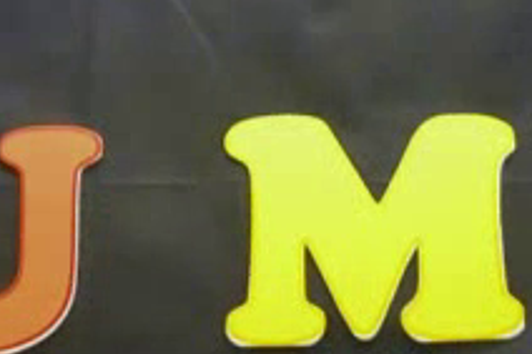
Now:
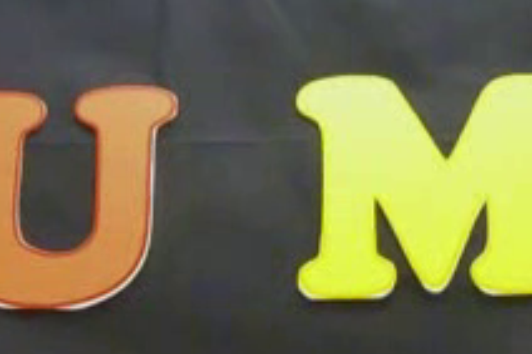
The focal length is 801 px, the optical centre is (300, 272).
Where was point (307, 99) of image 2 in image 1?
[236, 139]
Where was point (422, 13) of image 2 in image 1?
[356, 48]
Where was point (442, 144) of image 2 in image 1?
[374, 186]
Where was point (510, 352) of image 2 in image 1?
out of view
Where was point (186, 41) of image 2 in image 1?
[112, 77]
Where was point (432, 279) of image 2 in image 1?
[362, 326]
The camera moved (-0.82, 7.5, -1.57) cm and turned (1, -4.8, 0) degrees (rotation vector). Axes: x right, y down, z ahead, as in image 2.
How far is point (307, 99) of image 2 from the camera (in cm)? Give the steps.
Match in image 1: (236, 139)
Lens distortion: too large to triangulate
Estimated depth ≈ 91.8 cm
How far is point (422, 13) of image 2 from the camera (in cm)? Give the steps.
Match in image 1: (356, 48)
Lens distortion: too large to triangulate
Estimated depth ≈ 92.3 cm
